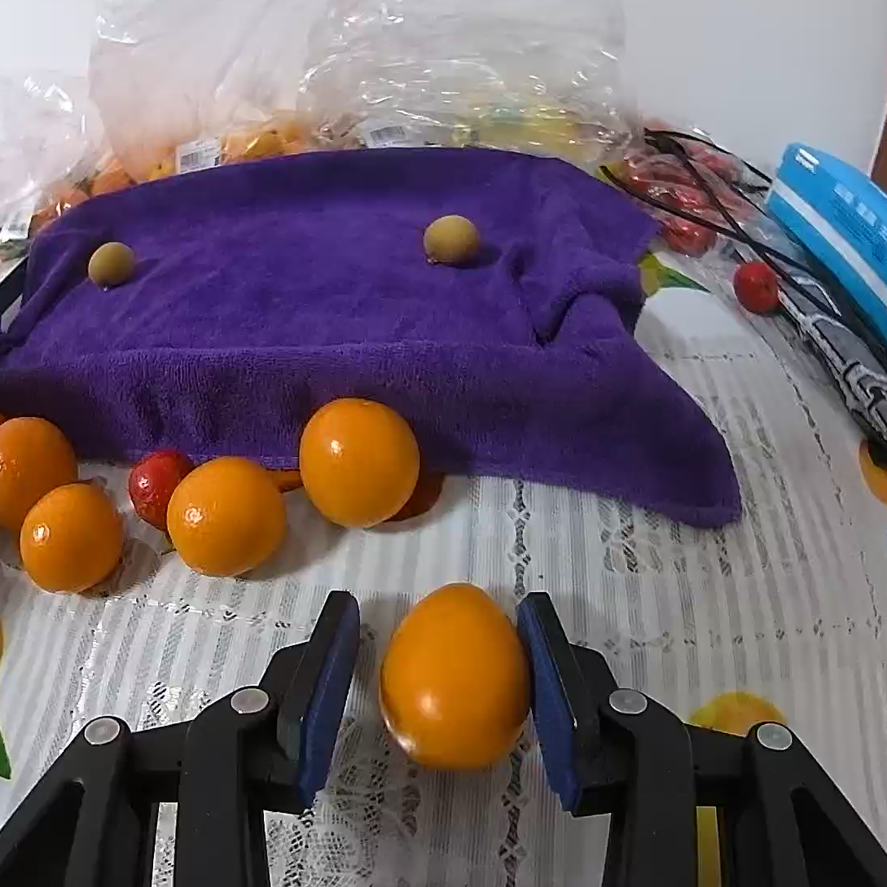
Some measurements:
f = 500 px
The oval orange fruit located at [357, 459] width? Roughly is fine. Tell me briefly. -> roughly 3cm
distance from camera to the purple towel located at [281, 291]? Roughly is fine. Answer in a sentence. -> It's roughly 21cm from the lens.
